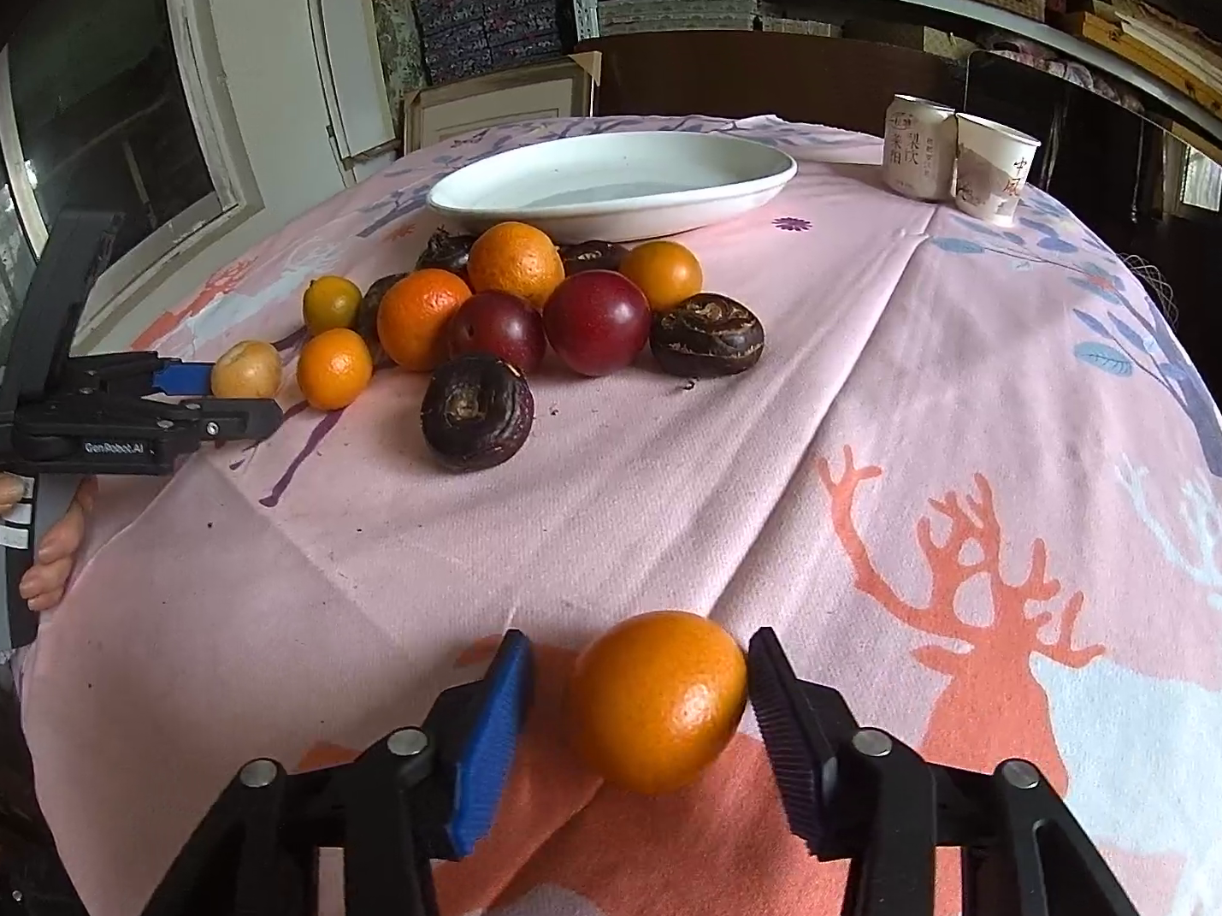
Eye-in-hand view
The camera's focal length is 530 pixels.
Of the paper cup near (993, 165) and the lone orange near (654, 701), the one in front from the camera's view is the lone orange.
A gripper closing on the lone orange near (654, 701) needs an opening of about 3.5 cm.
